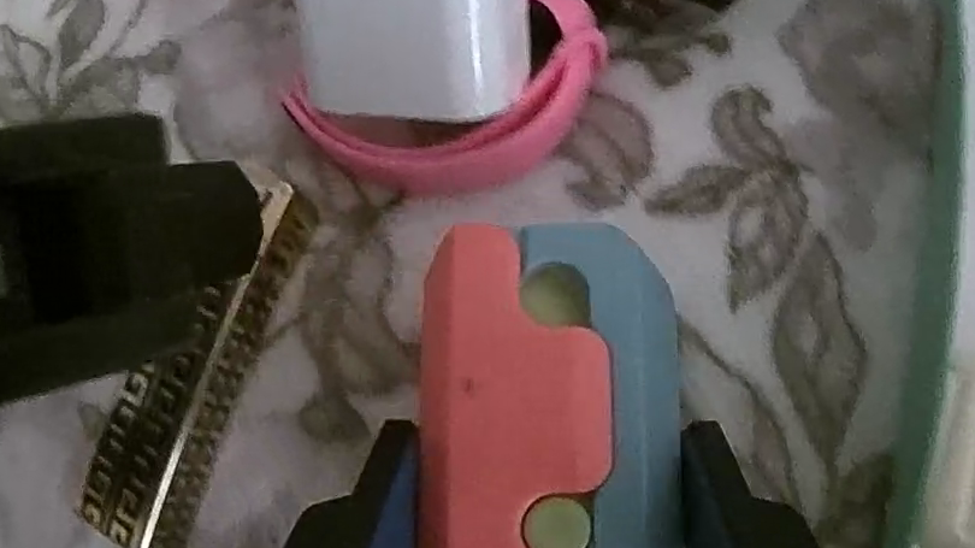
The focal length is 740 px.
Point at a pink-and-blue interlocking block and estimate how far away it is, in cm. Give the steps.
Pixel: (545, 434)
Edge pixels: (419, 441), (680, 441)
Size in pixels = 680 - 419 = 261 px
Physical size ≈ 4.0 cm
Depth = focal length · physical size / size in pixels = 740 · 4.0 / 261 = 11.3 cm
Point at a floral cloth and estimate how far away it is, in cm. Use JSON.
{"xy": [784, 169], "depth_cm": 13.8}
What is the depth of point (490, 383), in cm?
10.8
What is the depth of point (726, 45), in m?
0.149
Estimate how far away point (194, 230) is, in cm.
9.9
